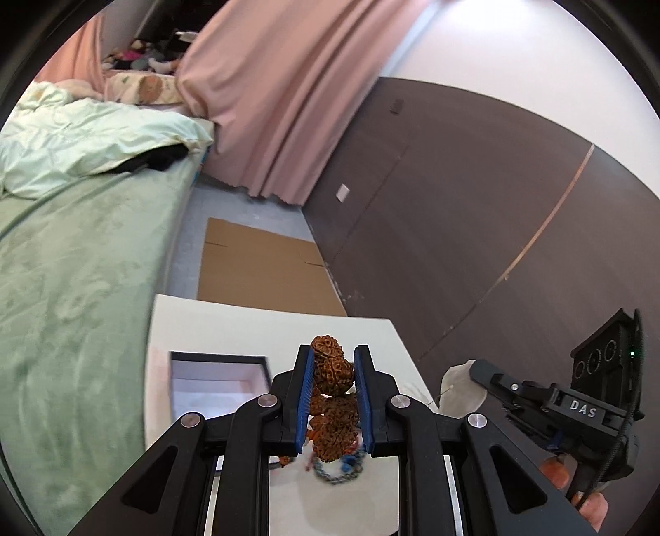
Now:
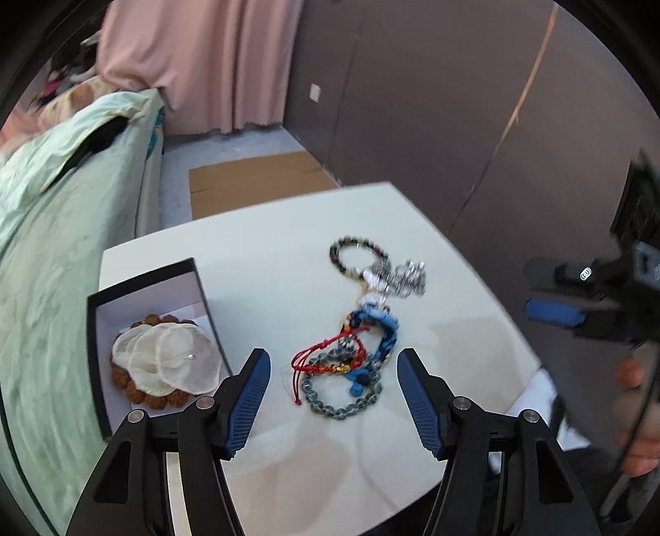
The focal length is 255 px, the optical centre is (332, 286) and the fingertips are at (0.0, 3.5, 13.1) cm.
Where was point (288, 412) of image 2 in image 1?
[297, 474]
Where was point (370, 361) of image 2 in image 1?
[357, 451]
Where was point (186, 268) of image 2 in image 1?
[258, 364]
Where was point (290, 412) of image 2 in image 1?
[298, 475]
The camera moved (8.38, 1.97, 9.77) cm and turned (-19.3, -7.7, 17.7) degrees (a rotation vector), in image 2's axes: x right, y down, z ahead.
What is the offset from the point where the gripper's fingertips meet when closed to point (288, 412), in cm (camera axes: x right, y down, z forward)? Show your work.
Same point in image 1: (297, 474)
Lens distortion: too large to triangulate
Depth ≈ 17.6 cm
Right of the camera ≈ -3.3 cm
Down from the camera ≈ 9.7 cm
From the fingertips = (right, down, depth) - fingertips = (-3.3, 9.7, 17.6) - (0.0, 3.5, 13.1) = (-3.3, 6.2, 4.5) cm
Between the fingers? no
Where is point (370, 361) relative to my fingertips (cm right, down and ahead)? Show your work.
Same point in image 1: (357, 451)
Lens distortion: too large to triangulate
Depth ≈ 20.4 cm
Right of the camera ≈ 3.2 cm
Down from the camera ≈ 6.3 cm
From the fingertips = (right, down, depth) - fingertips = (3.2, 6.3, 20.4) - (0.0, 3.5, 13.1) = (3.2, 2.8, 7.3) cm
Between the fingers? no
